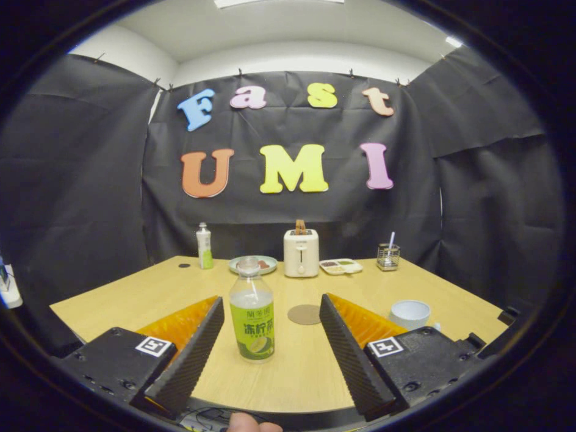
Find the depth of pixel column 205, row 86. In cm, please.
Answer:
Pixel column 205, row 86 appears at a camera distance of 100.7 centimeters.
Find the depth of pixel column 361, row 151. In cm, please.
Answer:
Pixel column 361, row 151 appears at a camera distance of 95.6 centimeters.
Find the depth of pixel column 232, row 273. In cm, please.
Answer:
Pixel column 232, row 273 appears at a camera distance of 69.1 centimeters.
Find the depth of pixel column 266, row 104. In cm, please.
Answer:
Pixel column 266, row 104 appears at a camera distance of 99.4 centimeters.
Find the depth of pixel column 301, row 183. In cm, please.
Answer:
Pixel column 301, row 183 appears at a camera distance of 96.2 centimeters.
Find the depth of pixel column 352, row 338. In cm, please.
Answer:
Pixel column 352, row 338 appears at a camera distance of 8.2 centimeters.
